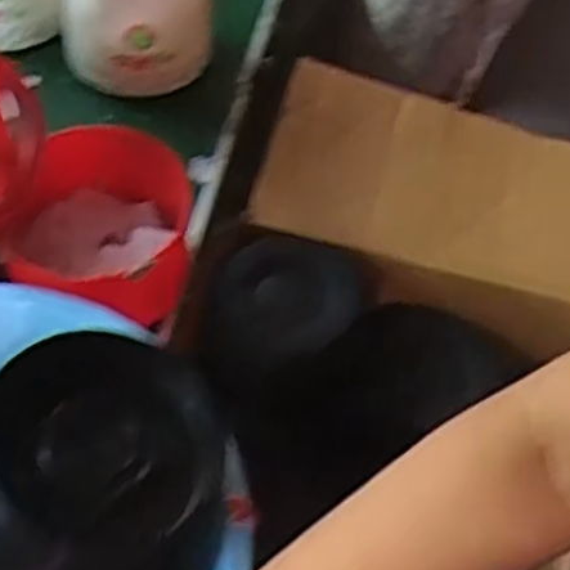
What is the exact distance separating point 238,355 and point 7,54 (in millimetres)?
475

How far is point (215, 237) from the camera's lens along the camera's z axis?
0.888 meters

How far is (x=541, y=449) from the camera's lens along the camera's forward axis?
39.5cm

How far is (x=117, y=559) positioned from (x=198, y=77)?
622mm

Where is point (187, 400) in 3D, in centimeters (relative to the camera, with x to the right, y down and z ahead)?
(-6.6, 7.8, 59.4)

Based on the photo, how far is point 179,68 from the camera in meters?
0.959

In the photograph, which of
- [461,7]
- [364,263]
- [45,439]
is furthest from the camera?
[461,7]

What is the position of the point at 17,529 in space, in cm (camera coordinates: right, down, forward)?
(-15.7, 14.3, 51.0)

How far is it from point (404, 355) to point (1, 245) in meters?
0.419

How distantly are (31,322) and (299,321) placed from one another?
0.309 meters

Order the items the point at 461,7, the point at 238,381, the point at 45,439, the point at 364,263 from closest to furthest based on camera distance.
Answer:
the point at 45,439 → the point at 238,381 → the point at 364,263 → the point at 461,7

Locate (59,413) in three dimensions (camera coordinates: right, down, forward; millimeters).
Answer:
(-146, 83, 563)

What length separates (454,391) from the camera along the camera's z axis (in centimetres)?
89.5

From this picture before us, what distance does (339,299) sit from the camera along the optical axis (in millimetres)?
923

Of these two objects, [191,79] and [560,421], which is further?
[191,79]

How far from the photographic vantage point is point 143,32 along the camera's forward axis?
919mm

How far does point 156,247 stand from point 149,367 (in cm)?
27.0

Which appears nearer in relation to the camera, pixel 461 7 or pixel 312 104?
pixel 312 104

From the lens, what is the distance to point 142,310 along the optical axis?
2.525 feet

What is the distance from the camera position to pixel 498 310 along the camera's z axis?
0.943 m

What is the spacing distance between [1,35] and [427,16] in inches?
24.43

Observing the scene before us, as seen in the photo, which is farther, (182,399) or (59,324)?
(59,324)

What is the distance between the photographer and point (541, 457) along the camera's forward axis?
1.298 ft
